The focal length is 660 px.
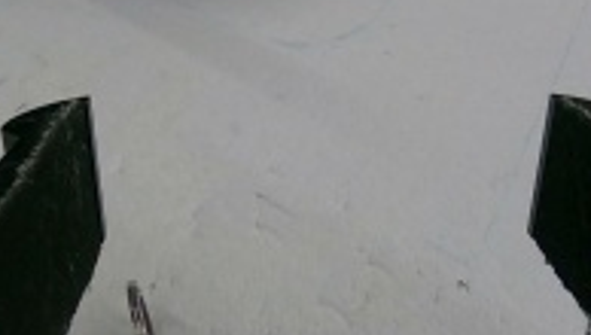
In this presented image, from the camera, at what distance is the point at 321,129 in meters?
0.220

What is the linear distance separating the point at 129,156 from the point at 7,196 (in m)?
0.126

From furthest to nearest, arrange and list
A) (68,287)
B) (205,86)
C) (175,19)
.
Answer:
1. (175,19)
2. (205,86)
3. (68,287)

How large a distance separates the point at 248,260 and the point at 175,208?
0.027 meters

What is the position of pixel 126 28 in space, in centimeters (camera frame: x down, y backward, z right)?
(-5.1, -24.2, -6.3)

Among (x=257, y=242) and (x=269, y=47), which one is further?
(x=269, y=47)

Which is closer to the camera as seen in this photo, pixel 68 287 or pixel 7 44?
pixel 68 287

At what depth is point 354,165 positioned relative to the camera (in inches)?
8.32

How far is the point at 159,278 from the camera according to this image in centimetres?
17.7

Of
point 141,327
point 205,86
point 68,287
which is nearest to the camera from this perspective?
point 68,287

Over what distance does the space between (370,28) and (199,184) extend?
10.0 cm

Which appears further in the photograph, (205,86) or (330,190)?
(205,86)

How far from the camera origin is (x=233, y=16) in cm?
25.3

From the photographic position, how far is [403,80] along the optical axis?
0.789ft

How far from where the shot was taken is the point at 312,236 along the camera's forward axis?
192mm

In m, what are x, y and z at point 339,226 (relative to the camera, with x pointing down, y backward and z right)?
(0.017, -0.195, 0.013)

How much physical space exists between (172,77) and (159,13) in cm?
3.5

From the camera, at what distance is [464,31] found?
0.263 metres

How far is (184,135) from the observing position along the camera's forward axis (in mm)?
211

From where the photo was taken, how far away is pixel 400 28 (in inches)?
10.21

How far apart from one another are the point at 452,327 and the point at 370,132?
71 mm

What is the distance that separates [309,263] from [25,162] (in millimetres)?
111

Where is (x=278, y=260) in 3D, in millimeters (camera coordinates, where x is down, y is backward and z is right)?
(26, -185, -5)
